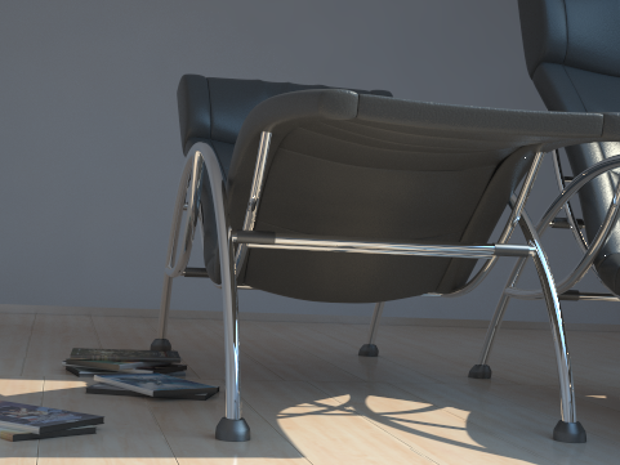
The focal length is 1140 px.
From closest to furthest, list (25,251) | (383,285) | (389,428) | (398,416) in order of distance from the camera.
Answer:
(389,428), (398,416), (383,285), (25,251)

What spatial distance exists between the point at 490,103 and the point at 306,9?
1063 mm

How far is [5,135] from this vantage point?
5.42 meters

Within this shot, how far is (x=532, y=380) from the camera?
3649 millimetres

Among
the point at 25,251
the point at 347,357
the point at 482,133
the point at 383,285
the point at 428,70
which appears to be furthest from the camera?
the point at 428,70

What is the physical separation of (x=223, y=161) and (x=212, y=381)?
2.39 ft

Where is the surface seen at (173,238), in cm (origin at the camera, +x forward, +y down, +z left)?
(373, 2, 44)

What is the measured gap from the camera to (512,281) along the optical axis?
3.43 meters

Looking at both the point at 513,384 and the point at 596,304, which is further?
the point at 596,304

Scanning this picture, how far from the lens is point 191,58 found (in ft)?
18.4

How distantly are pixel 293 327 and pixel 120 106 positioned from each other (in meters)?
1.34

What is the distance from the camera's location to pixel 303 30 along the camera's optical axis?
572cm

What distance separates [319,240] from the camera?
8.64ft

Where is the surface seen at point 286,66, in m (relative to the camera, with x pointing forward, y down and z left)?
(5.70, -0.81, 0.11)

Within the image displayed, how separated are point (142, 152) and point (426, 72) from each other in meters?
1.49

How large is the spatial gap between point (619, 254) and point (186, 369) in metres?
1.30

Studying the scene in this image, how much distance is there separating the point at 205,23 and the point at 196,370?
2.55m

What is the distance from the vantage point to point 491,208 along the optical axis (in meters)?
2.89

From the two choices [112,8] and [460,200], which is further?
[112,8]

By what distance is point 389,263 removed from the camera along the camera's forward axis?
2.99 meters

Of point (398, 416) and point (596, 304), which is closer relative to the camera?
point (398, 416)

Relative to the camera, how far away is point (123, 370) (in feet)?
10.7

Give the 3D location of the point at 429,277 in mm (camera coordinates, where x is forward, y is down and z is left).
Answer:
(3086, 123, -325)
